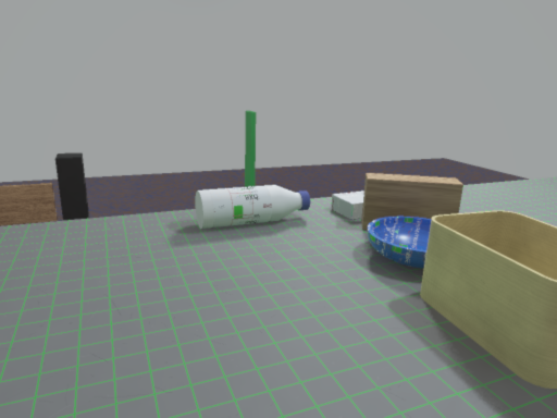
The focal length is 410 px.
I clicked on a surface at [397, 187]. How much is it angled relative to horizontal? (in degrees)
90

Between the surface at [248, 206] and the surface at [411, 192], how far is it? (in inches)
9.0

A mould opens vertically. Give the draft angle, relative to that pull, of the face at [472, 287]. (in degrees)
0

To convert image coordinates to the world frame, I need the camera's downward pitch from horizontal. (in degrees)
17

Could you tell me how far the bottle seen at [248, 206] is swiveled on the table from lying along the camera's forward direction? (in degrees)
67

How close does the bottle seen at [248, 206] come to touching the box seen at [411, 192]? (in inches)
3.1

